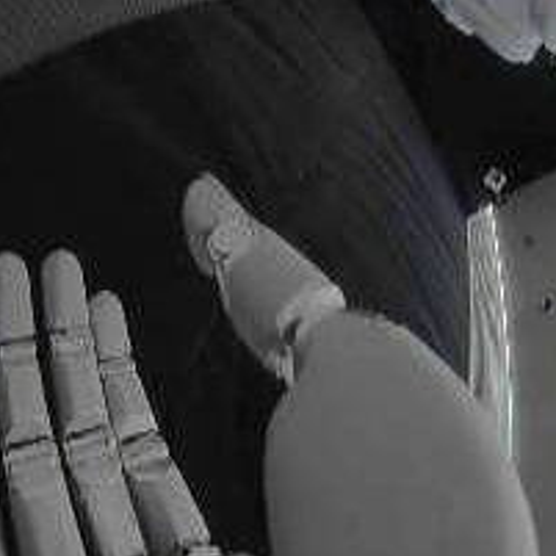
Ranking the spot at (37, 31) and the spot at (255, 51) by depth, the farther comes out as the spot at (255, 51).
The spot at (269, 136) appears at a camera distance of 126 cm.
The estimated distance from the spot at (258, 125) to the spot at (269, 136) is 5 cm.
The spot at (258, 125) lies at roughly 123 cm from the camera.
The spot at (253, 9) appears at a camera distance of 142 cm.
From the viewpoint of this photo, the spot at (297, 197) is 130 cm away.
From where the picture was taken, the spot at (29, 15) is about 24 cm away.
